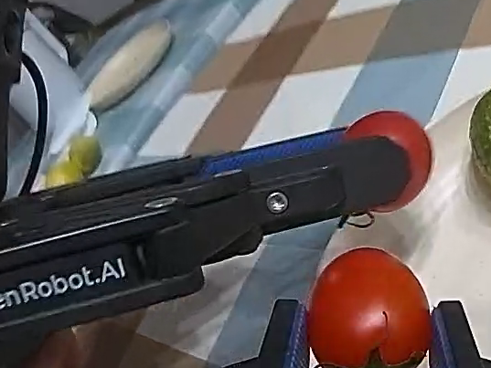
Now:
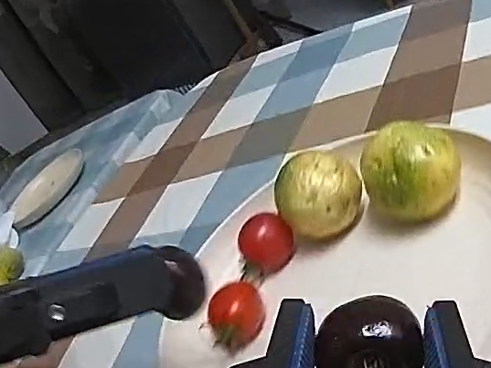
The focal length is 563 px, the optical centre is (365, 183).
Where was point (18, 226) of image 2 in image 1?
[96, 108]
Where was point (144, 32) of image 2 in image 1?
out of view
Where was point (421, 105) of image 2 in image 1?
out of view
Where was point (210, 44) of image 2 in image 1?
out of view
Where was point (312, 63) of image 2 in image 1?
out of view
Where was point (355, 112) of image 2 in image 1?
out of view
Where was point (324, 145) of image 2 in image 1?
out of view
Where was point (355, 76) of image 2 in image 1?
out of view
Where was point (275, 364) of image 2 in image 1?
on the gripper
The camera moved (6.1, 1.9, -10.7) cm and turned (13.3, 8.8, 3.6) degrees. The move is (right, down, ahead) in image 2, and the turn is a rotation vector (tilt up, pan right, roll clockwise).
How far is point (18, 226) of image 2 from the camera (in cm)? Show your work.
Same point in image 1: (96, 108)
Lens distortion: too large to triangulate
Depth by eye ~ 85.6 cm
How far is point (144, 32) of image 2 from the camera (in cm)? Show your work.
Same point in image 1: out of view, so can't triangulate
Depth by eye ~ 212.4 cm
